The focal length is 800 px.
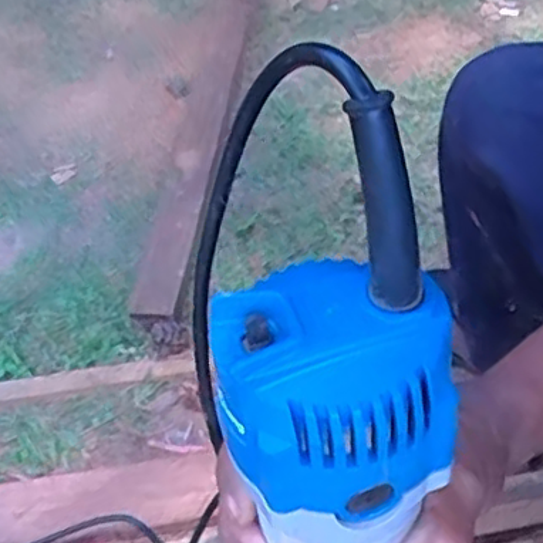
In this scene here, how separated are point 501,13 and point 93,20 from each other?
783 mm

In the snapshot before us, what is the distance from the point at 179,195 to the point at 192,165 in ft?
0.247

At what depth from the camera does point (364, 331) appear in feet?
0.789

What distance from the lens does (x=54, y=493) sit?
877 millimetres

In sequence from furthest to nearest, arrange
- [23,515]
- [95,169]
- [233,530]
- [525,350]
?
[95,169] → [23,515] → [525,350] → [233,530]

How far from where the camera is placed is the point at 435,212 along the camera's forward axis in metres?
1.141

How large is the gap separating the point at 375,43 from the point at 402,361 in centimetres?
136.1

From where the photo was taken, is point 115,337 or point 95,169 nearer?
point 115,337

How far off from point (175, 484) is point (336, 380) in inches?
26.53

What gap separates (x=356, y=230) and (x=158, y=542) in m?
0.522

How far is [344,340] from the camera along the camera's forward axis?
238mm

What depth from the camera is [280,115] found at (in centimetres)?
136.5

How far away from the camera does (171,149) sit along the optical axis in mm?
1295

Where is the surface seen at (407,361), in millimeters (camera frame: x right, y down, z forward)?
(40, 27, 237)

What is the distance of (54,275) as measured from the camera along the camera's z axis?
112.9 cm

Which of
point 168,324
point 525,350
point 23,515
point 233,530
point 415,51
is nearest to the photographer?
point 233,530

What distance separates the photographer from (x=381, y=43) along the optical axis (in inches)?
59.38

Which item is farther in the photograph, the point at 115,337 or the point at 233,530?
the point at 115,337

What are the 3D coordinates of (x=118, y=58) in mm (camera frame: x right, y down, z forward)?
(-280, -388, 1480)

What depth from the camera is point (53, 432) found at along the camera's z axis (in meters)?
0.956

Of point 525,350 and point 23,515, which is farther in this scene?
point 23,515

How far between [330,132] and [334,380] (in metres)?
1.088

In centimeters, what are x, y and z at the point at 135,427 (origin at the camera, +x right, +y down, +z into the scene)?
(-16.2, 18.6, 94.9)
